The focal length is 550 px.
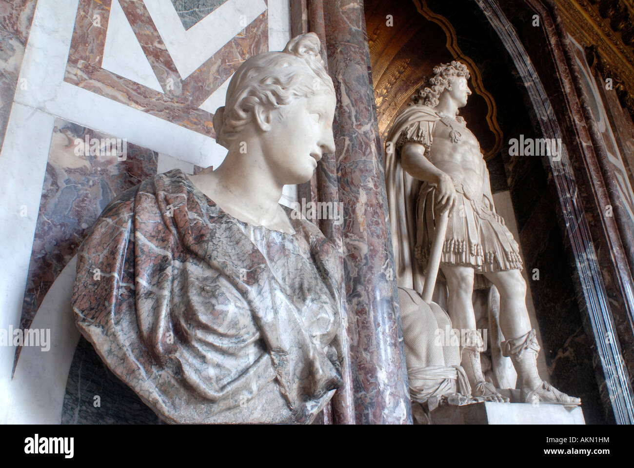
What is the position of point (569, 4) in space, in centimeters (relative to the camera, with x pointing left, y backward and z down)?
(-307, -668, -279)

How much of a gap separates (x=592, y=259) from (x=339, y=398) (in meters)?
3.54

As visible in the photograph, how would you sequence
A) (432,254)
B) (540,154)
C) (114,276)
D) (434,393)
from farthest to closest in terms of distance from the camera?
(540,154)
(432,254)
(434,393)
(114,276)

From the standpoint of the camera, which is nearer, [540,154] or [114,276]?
[114,276]

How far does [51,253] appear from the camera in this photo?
1827 mm

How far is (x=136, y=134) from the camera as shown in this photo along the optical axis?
223cm

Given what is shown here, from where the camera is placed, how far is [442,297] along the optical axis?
13.6ft

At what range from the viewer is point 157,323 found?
1.39m

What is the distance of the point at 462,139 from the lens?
424cm

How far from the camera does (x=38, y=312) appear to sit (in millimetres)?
1730

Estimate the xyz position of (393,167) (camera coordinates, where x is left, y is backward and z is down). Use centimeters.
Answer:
(-60, -428, -52)

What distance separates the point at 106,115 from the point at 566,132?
4.64m

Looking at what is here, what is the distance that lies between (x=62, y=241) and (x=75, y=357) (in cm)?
40

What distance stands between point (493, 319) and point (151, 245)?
338 cm

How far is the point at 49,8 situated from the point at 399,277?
8.72ft

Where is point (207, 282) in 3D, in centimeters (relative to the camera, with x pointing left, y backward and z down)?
(30, -150, 13)

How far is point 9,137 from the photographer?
1.85 meters

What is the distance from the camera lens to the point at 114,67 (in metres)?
2.28

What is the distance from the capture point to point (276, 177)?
1.84m

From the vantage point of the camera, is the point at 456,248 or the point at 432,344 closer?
the point at 432,344

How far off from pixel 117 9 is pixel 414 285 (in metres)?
2.60

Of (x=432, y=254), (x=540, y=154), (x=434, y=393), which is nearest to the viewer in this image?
(x=434, y=393)

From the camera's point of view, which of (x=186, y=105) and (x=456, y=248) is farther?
(x=456, y=248)
